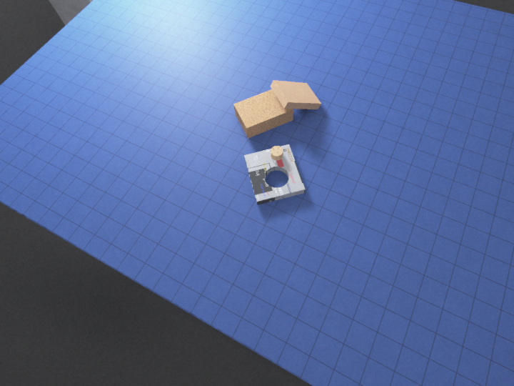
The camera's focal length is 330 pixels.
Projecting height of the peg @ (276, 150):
1.3 cm
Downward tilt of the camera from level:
64 degrees
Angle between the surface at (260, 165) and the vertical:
90 degrees
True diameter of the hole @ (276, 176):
3.9 cm
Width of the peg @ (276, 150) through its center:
2.0 cm
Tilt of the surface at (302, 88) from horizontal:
30 degrees
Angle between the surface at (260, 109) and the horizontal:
0 degrees
